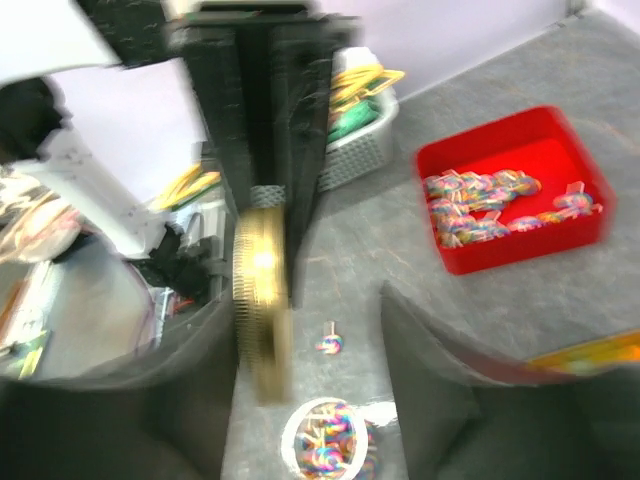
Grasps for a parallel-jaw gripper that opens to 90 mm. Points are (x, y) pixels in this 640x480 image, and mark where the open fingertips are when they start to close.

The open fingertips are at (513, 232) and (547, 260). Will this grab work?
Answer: Yes

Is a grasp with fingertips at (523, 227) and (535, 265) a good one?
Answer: Yes

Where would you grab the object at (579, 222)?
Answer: [[508, 272], [523, 226]]

